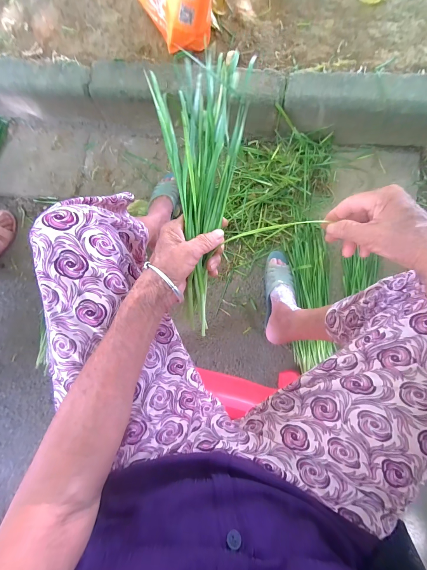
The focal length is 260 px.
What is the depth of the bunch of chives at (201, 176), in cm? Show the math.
Edges: (155, 76), (202, 336)
Physical span ≈ 32.3 cm
Span in pixels = √((202 − 155)² + (336 − 76)²) = 264 px
Depth = focal length × physical span / span in pixels = 260 × 32.3 / 264 = 31.8 cm
